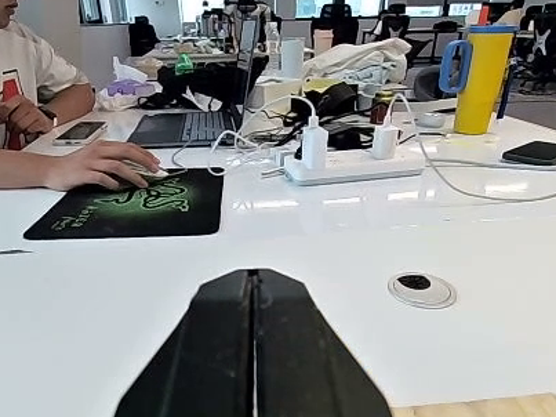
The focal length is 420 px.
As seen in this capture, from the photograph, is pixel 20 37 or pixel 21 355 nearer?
pixel 21 355

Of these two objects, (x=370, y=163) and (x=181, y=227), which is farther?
(x=370, y=163)

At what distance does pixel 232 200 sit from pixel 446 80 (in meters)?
0.576

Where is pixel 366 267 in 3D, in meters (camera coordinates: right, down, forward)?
(0.091, 0.061, 0.433)

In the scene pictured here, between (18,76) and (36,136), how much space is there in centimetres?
15.7

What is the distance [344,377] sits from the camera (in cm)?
6.2

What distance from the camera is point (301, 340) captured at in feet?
0.224

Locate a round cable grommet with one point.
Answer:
[415, 292]

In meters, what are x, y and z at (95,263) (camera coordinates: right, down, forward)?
(-0.198, 0.059, 0.437)

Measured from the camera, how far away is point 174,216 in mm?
558

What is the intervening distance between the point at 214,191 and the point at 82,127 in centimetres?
55.2

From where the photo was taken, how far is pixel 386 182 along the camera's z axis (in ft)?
2.241

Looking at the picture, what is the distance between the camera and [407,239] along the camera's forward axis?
19.41 inches

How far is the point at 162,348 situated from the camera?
6.8 cm

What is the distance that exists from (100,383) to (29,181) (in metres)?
0.495

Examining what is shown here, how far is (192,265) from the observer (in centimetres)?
43.6

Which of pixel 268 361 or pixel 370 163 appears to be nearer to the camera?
pixel 268 361

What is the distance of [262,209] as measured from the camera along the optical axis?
58.6 cm
